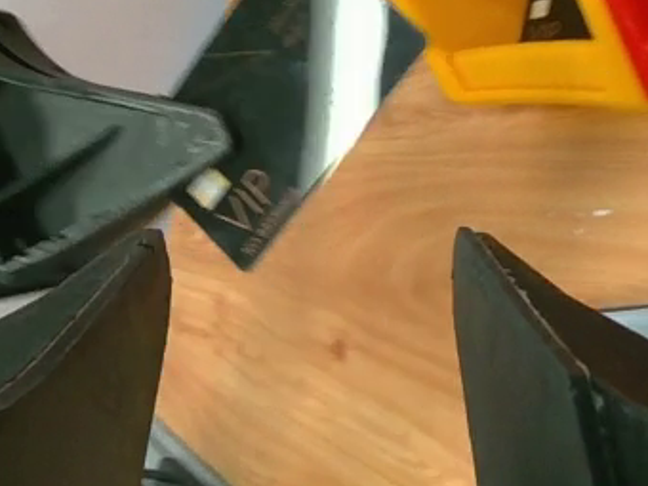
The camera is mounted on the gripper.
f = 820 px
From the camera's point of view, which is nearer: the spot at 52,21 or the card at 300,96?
the card at 300,96

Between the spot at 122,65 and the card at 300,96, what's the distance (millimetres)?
627 millimeters

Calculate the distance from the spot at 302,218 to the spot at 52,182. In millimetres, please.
328 millimeters

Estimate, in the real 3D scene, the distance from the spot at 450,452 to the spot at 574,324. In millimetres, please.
308 millimeters

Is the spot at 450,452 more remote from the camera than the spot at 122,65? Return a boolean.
false

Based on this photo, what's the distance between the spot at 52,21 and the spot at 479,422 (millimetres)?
736 millimeters

